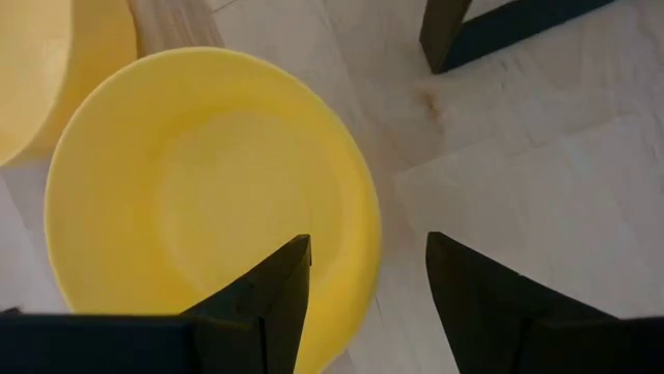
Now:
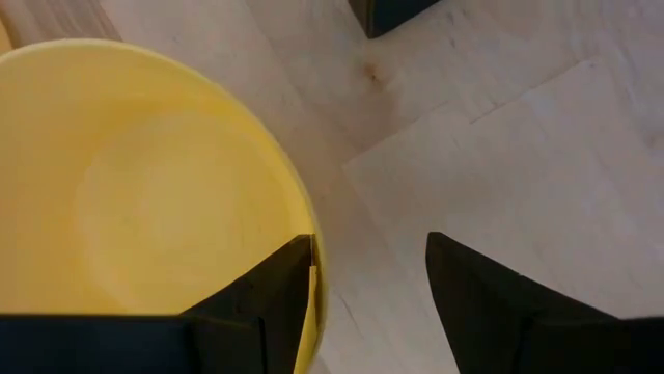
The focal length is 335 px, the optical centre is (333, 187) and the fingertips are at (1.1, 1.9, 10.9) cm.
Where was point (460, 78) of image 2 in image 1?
[504, 118]
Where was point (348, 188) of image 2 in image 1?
[395, 197]
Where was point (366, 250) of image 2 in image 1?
[402, 253]
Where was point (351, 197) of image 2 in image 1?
[396, 205]
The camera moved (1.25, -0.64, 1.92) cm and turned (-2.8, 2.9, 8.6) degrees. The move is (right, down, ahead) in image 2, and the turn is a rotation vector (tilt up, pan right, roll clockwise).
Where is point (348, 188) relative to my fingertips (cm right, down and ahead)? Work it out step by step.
In image 1: (395, 197)
Lens distortion: small
Without the rotation = (395, 197) rotated by (2.8, -2.9, -8.6) degrees = (377, 173)
Disparity in x = 377 - 348 = 29 px
Pixels from centre = 377 - 333 = 44 px
Depth = (focal length × move right - pixels from centre × move ahead) / disparity = (335 × 1.25 - 44 × 1.92) / 29 = (418.75 - 84.48) / 29 = 334.27 / 29 = 11.5 cm
Right of the camera = (x - centre x) × depth / focal length = (348 - 333) × 11.5 / 335 = 0.5 cm
Down from the camera = (y - centre y) × depth / focal length = (188 - 187) × 11.5 / 335 = 0.0 cm
From the fingertips = (right, down, depth) - fingertips = (0.5, 0.0, 11.5) - (1.1, 1.9, 10.9) = (-0.6, -1.9, 0.6) cm
If I closed now, would that point be between the fingertips? maybe
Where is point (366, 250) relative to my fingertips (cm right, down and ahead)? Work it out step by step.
In image 1: (402, 253)
Lens distortion: small
Without the rotation = (402, 253) rotated by (2.8, -2.9, -8.6) degrees = (392, 226)
Disparity in x = 392 - 366 = 26 px
Pixels from centre = 392 - 333 = 59 px
Depth = (focal length × move right - pixels from centre × move ahead) / disparity = (335 × 1.25 - 59 × 1.92) / 26 = (418.75 - 113.28) / 26 = 305.47 / 26 = 11.7 cm
Right of the camera = (x - centre x) × depth / focal length = (366 - 333) × 11.7 / 335 = 1.2 cm
Down from the camera = (y - centre y) × depth / focal length = (250 - 187) × 11.7 / 335 = 2.2 cm
From the fingertips = (right, down, depth) - fingertips = (1.2, 2.2, 11.7) - (1.1, 1.9, 10.9) = (0.1, 0.3, 0.8) cm
If I closed now, would that point be between the fingertips? maybe
